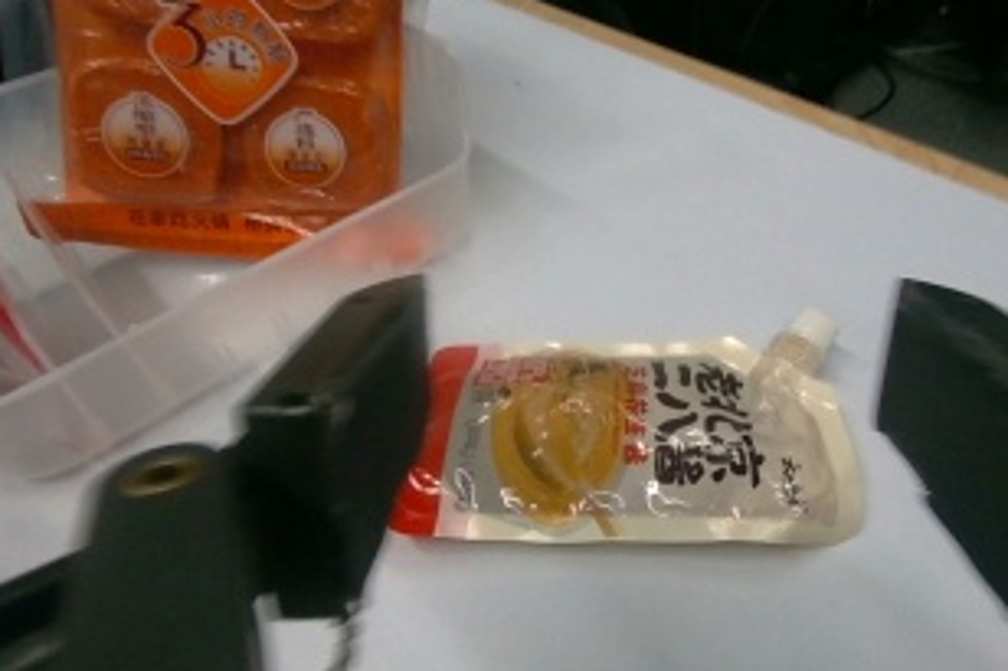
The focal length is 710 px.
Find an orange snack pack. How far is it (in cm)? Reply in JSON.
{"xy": [227, 1], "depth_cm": 30.2}
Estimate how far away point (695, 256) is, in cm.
34.4
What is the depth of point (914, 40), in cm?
182.9
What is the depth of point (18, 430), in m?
0.24
